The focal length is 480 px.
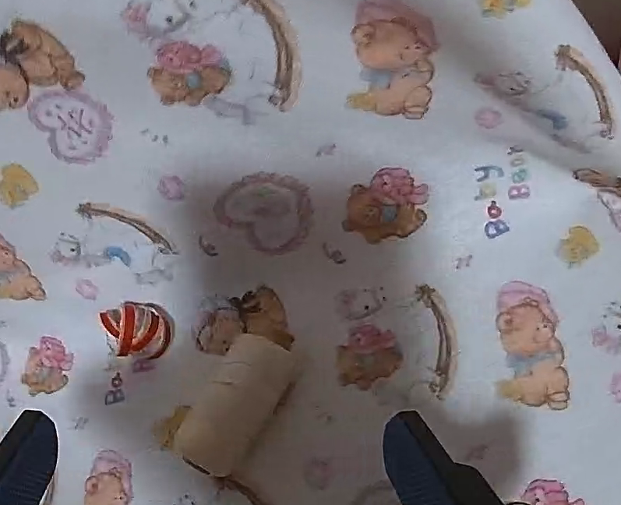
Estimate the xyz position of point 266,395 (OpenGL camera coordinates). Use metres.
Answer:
(-0.014, -0.048, -0.156)

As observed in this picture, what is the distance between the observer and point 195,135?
0.477 feet

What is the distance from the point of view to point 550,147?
15.1 centimetres

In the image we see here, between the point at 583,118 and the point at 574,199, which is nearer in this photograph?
the point at 583,118

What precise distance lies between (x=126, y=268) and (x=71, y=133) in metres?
0.063

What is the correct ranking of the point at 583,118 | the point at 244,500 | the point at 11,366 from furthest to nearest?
1. the point at 11,366
2. the point at 244,500
3. the point at 583,118

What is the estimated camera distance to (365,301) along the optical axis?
177 mm

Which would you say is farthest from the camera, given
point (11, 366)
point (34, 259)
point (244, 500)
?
point (11, 366)

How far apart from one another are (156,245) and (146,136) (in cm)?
4.7

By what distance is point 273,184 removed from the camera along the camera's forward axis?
0.538 feet

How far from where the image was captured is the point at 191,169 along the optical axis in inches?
6.05

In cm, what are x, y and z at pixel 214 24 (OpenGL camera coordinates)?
(-2.3, 6.2, -11.7)

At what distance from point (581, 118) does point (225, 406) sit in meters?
0.147

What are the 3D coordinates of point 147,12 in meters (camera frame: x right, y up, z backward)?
(-0.040, 0.065, -0.110)

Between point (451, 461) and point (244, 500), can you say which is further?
point (244, 500)

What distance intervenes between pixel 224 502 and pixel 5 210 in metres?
0.133

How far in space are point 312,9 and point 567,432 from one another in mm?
147

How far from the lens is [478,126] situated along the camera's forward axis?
15.1cm

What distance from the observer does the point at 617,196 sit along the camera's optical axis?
0.168m

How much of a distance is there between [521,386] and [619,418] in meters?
0.038

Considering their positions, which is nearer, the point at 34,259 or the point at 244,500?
the point at 244,500

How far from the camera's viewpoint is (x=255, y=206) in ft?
0.552

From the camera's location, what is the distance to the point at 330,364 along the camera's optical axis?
167 mm
